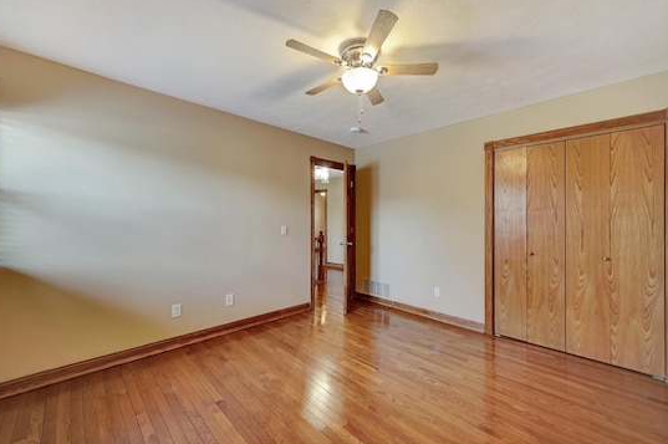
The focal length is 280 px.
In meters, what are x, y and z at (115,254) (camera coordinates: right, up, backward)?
(-1.93, -0.29, -2.56)

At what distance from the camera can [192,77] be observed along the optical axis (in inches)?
97.1

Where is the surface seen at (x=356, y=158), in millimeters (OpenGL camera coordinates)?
(385, 1070, -4748)

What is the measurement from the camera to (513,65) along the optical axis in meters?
2.15

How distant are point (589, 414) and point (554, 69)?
2.52 meters

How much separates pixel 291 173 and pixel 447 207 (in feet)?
6.88

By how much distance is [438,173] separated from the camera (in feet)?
12.0

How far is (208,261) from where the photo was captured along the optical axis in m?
3.14

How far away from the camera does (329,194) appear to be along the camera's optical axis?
314 inches

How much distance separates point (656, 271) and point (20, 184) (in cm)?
502

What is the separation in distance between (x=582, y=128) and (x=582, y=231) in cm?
96

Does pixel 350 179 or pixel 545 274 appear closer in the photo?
pixel 545 274

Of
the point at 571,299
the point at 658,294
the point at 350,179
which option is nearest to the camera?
the point at 658,294

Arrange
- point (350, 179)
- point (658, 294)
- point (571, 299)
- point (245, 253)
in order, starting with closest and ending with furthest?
1. point (658, 294)
2. point (571, 299)
3. point (245, 253)
4. point (350, 179)

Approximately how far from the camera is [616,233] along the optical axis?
7.97 feet

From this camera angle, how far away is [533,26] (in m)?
1.72

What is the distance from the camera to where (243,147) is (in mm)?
3400

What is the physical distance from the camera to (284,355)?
2.72 metres

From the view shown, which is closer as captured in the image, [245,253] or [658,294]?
[658,294]

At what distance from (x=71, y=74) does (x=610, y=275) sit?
16.1ft

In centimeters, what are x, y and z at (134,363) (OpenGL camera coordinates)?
(-178, -127, -259)

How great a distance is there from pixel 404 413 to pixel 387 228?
2.69 m

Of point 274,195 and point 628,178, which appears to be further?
point 274,195
